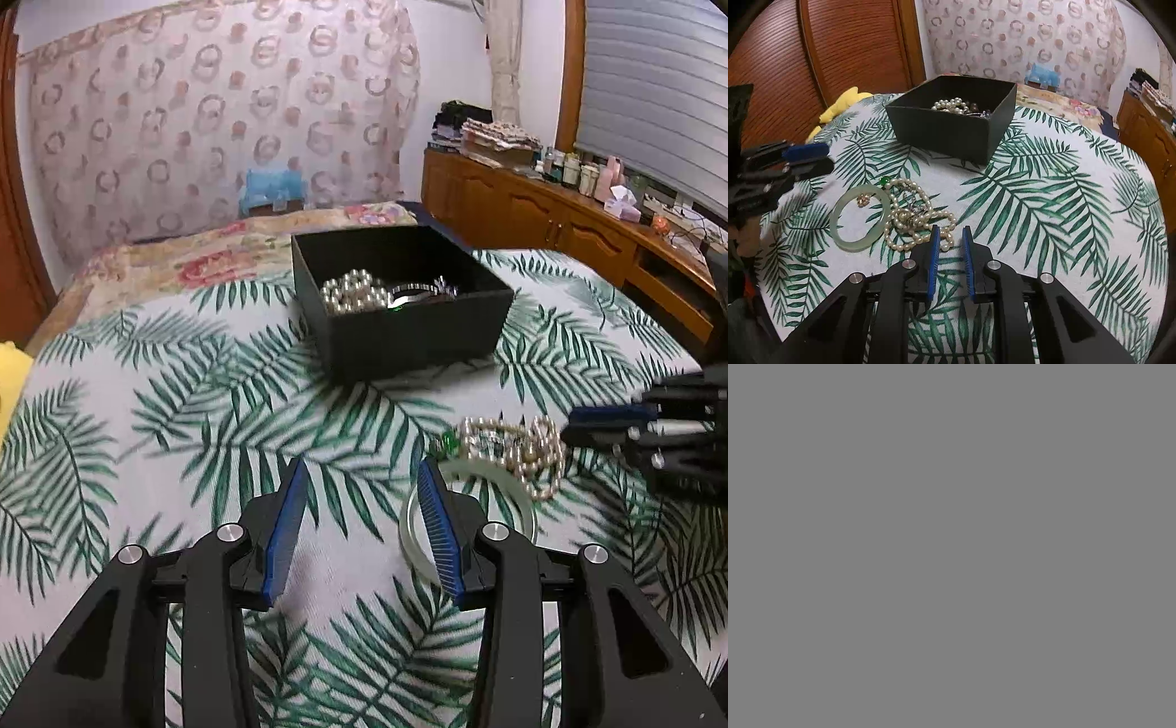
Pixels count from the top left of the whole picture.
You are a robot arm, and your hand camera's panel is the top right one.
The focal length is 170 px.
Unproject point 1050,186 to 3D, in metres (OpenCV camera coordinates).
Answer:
(0.100, -0.003, 0.153)

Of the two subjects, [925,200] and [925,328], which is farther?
[925,200]

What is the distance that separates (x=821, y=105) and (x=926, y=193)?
3.255 feet

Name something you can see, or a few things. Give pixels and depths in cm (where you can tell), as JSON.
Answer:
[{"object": "pale green jade bangle", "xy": [860, 217]}, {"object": "tangled pearl necklace", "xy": [919, 218]}, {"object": "green bead", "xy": [885, 181], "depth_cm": 17.7}, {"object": "black open box", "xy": [952, 132], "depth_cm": 16.1}, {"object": "yellow plush toy", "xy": [840, 108], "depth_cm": 54.9}]

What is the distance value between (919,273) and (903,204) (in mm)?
93

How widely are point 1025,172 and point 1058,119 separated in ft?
0.507

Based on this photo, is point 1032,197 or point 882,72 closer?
point 1032,197

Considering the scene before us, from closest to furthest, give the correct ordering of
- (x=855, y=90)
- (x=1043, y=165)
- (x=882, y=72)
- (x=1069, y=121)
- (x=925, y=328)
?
(x=925, y=328) < (x=1043, y=165) < (x=1069, y=121) < (x=855, y=90) < (x=882, y=72)

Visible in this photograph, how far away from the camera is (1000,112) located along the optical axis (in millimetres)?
154

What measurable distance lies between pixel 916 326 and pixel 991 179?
0.145 metres

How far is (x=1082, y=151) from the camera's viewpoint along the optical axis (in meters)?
0.180

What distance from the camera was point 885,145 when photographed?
224 millimetres

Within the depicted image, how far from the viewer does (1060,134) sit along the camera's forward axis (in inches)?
8.07

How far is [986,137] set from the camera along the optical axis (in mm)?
146

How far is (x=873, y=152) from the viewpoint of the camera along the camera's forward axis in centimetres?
21.8

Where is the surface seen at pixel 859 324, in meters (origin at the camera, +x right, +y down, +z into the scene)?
(-0.036, 0.054, 0.045)

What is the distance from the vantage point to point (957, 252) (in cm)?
12.6

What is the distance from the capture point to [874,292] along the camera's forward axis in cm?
6.1
